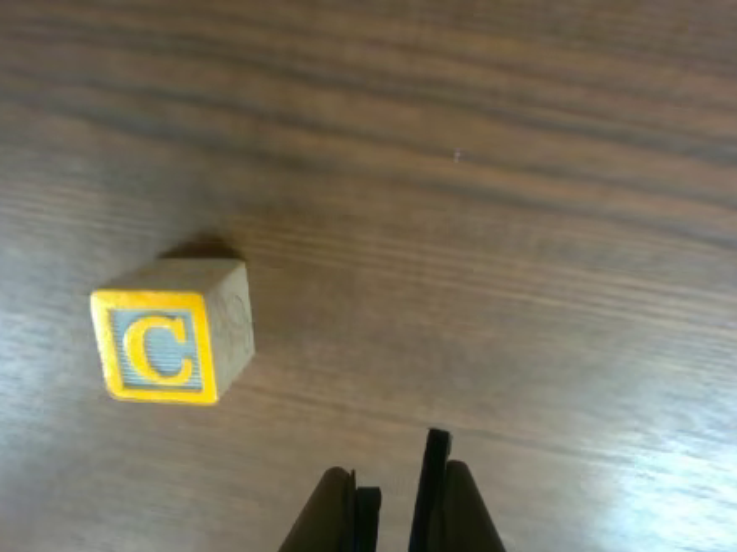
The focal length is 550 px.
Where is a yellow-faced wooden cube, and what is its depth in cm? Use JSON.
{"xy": [173, 326], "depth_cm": 13.1}
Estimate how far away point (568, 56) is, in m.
0.126
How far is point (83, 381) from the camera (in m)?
0.177
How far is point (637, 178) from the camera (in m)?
0.133
